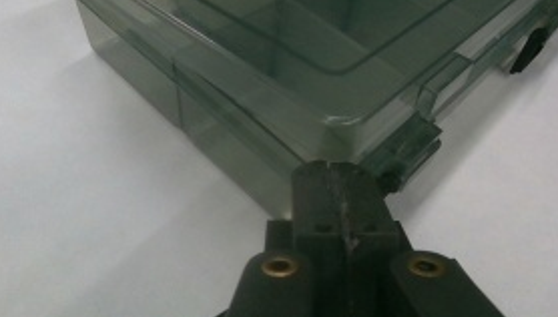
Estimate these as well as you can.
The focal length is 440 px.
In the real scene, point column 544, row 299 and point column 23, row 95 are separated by 7.9 inches, point to point.
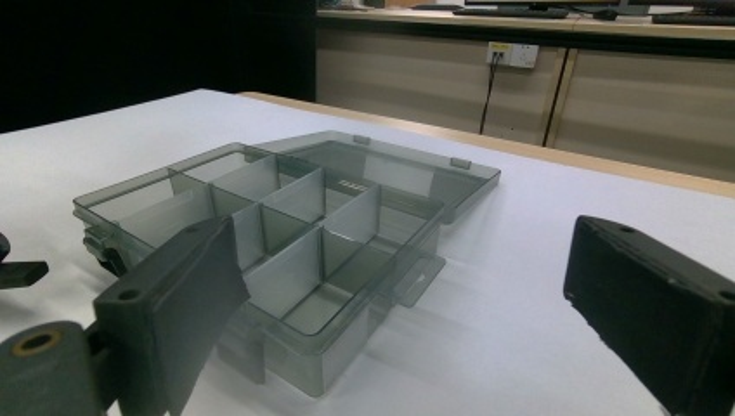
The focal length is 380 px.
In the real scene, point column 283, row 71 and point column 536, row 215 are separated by 52.9 inches, point to point.
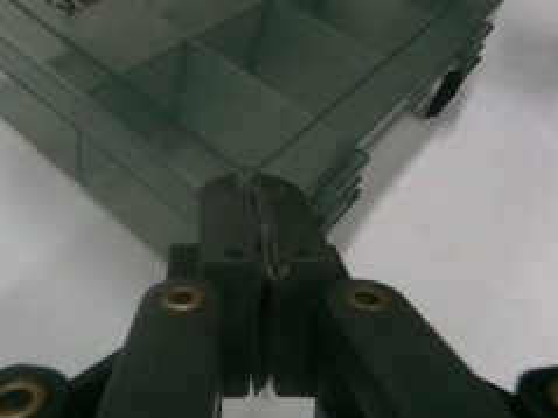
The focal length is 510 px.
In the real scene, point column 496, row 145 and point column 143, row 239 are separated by 6.7 inches, point to point.
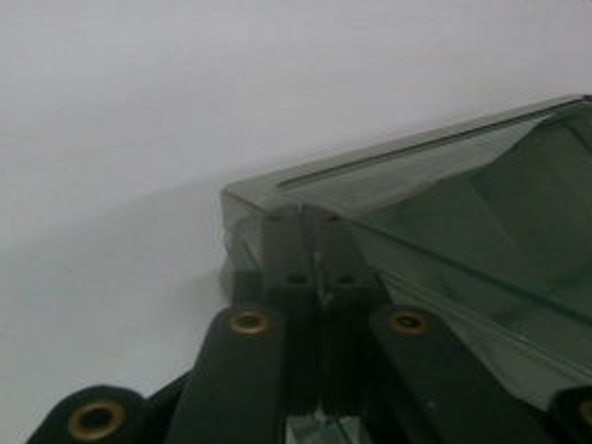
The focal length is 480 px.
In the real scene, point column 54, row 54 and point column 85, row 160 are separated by 2.5 inches, point to point.
